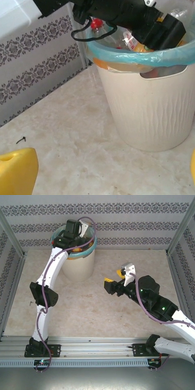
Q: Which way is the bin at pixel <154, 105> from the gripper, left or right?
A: right
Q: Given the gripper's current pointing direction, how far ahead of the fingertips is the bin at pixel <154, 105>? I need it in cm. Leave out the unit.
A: 28.7
